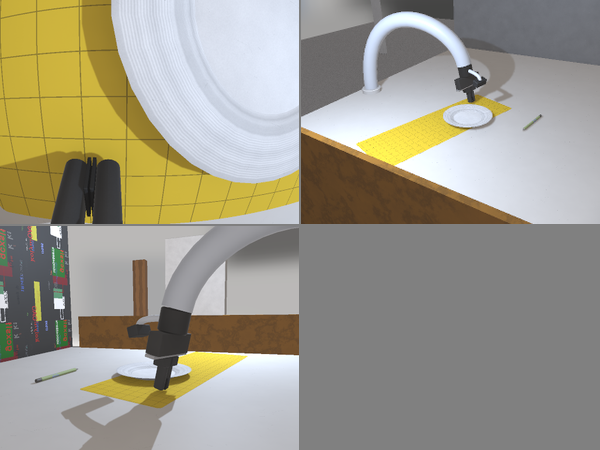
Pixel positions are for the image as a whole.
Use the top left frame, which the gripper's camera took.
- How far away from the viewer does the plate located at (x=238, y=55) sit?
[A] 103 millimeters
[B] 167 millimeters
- [A] 103 millimeters
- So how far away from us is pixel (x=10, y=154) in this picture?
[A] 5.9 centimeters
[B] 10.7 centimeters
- [B] 10.7 centimeters
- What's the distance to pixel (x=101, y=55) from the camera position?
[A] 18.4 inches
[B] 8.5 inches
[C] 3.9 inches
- [C] 3.9 inches
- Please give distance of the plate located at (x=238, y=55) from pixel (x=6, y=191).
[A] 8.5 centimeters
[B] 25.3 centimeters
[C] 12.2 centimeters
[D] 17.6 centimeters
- [D] 17.6 centimeters
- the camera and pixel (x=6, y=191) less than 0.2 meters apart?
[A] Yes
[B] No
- [A] Yes
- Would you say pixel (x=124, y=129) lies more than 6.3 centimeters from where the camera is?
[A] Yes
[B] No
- [A] Yes
